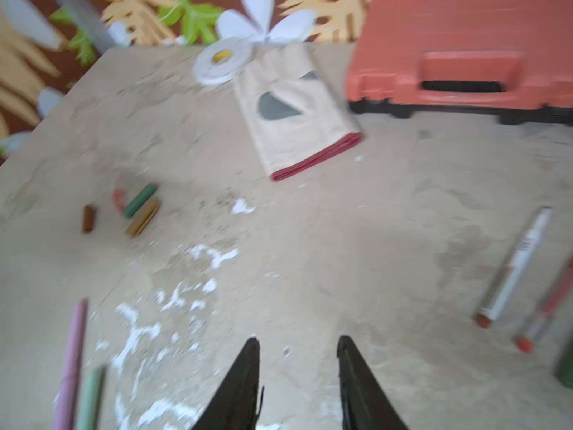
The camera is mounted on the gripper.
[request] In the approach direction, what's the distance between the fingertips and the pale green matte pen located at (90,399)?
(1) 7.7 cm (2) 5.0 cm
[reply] 1
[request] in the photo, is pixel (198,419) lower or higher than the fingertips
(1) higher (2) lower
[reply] 2
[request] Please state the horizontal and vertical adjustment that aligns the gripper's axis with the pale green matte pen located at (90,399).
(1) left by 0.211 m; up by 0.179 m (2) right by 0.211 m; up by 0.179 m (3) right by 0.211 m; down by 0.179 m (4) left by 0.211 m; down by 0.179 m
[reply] 4
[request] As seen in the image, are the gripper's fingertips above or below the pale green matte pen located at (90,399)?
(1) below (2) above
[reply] 2
